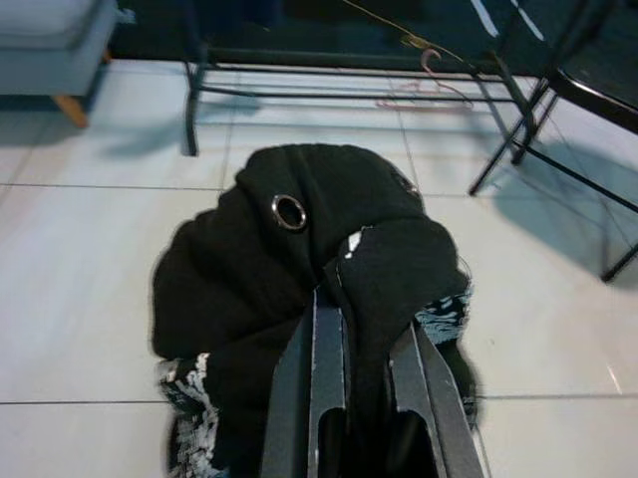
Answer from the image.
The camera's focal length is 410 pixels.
**I'd like the distance from the camera to point <177, 140>. Measure in cm.**
114

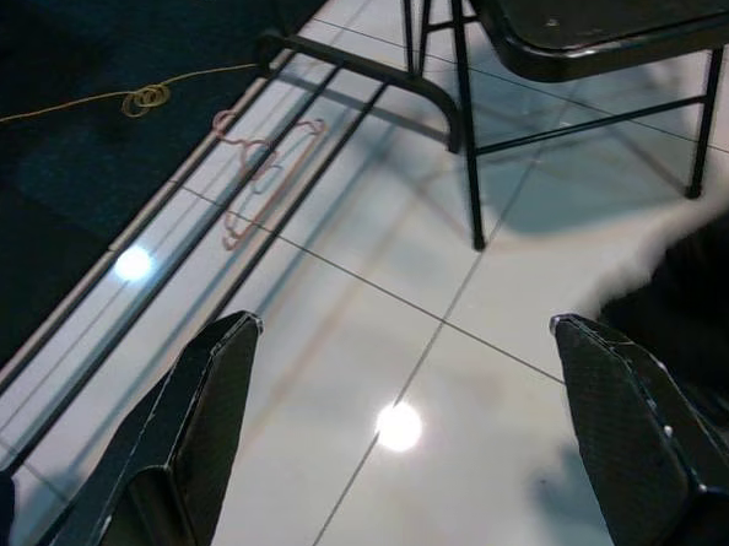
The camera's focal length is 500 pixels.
**I'd like the distance from the camera to point <54, 475>. Measure in cm.**
74

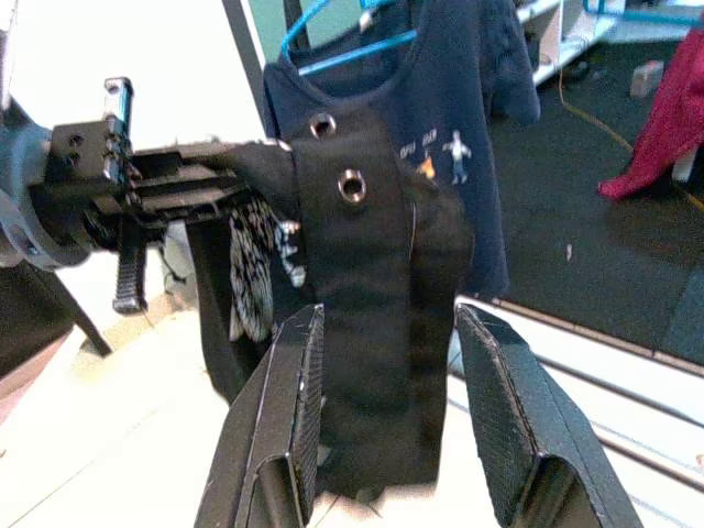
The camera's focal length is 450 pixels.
**I'd like the distance from the camera to point <144, 441>. Measure in cm.**
101

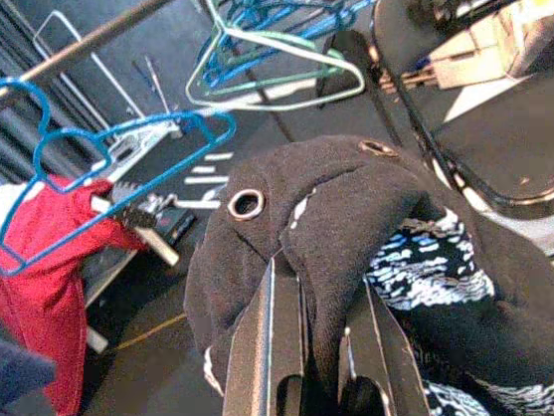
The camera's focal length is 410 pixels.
**I'd like the distance from the camera to point <399, 351>. Measure in cm.**
7

